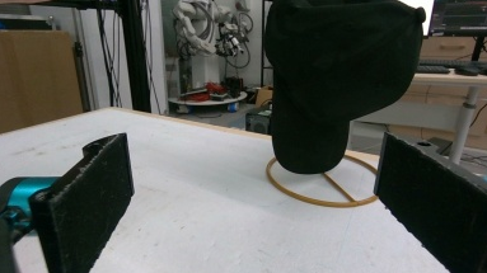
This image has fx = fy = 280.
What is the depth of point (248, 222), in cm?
29.8
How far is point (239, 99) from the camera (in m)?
3.063
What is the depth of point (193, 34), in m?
2.771
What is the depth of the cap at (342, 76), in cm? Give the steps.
Real size ≈ 13.8 cm
Edges: (274, 76), (413, 76)
Size in pixels = 413 − 274 = 139 px
Distance from the camera = focal length × real size ÷ size in pixels = 280 × 13.8 ÷ 139 = 27.8 cm
